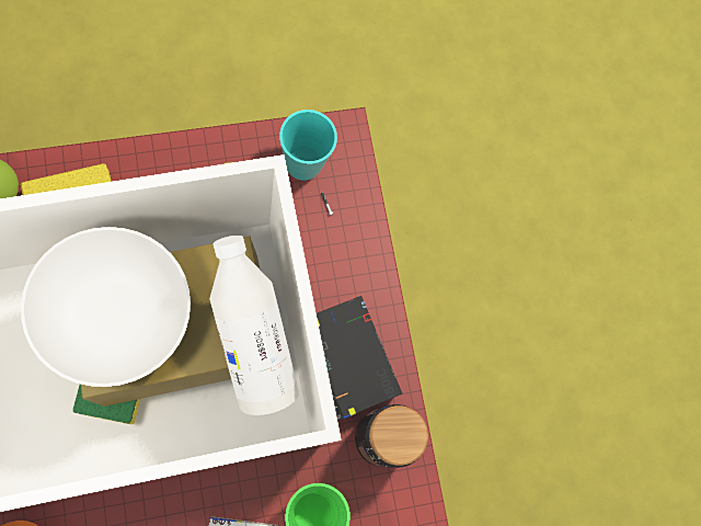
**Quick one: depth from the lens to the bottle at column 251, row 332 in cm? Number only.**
81.7

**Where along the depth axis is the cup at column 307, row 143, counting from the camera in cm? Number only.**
110.2

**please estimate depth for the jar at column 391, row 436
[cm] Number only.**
91.6

